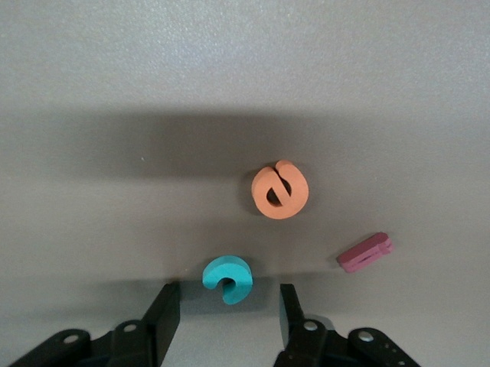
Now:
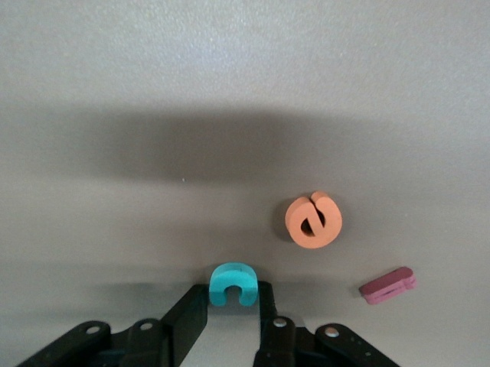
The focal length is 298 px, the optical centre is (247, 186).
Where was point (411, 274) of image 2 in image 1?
[386, 238]
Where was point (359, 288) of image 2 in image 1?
[336, 258]
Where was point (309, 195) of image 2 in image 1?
[273, 164]
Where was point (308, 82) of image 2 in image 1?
[258, 47]
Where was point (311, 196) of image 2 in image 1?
[275, 165]
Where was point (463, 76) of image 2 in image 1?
[418, 29]
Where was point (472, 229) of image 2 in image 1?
[444, 188]
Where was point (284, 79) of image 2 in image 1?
[233, 44]
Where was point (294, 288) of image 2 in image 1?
[269, 263]
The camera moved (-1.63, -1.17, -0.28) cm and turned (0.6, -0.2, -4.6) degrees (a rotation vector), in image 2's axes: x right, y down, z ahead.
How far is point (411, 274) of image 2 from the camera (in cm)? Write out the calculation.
In image 1: (386, 238)
Lens distortion: small
With the camera's turn undone = (386, 238) rotated by (-0.6, 0.2, 4.6) degrees = (383, 252)
Disparity in x = 383 − 411 = -28 px
Pixels from centre = 383 − 247 = 136 px
Depth = (focal length × move right − pixels from centre × move ahead) / disparity = (298 × (-1.63) − 136 × (-0.28)) / (-28) = (-485.74 − (-38.08)) / (-28) = -447.66 / (-28) = 16.0 cm
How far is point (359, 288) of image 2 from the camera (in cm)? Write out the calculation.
In image 1: (336, 258)
Lens distortion: small
With the camera's turn undone = (336, 258) rotated by (-0.6, 0.2, 4.6) degrees = (331, 268)
Disparity in x = 331 − 359 = -28 px
Pixels from centre = 331 − 247 = 84 px
Depth = (focal length × move right − pixels from centre × move ahead) / disparity = (298 × (-1.63) − 84 × (-0.28)) / (-28) = (-485.74 − (-23.52)) / (-28) = -462.22 / (-28) = 16.5 cm
